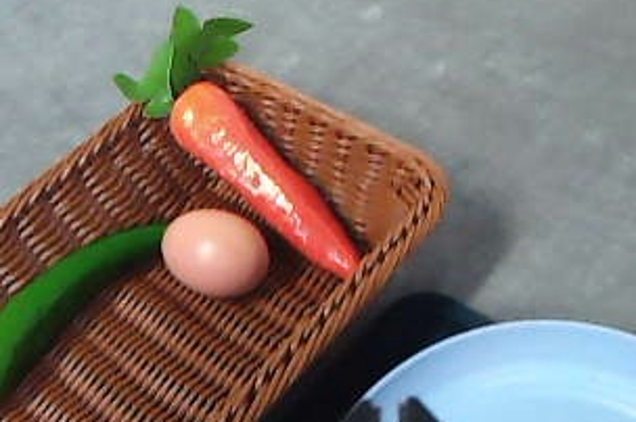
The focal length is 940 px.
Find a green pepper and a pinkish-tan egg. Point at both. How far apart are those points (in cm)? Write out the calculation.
Green pepper: pixel (26, 326), depth ≈ 46.5 cm
Pinkish-tan egg: pixel (216, 255), depth ≈ 46.7 cm
Difference across the image ≈ 9.9 cm
Depth difference = 46.7 - 46.5 = 0.2 cm
Distance = sqrt(difference across the image^2 + depth difference^2) = sqrt(9.9^2 + 0.2^2) = 9.9 cm
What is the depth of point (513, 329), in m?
0.431
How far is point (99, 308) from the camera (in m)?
0.502
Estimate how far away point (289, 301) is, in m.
0.489
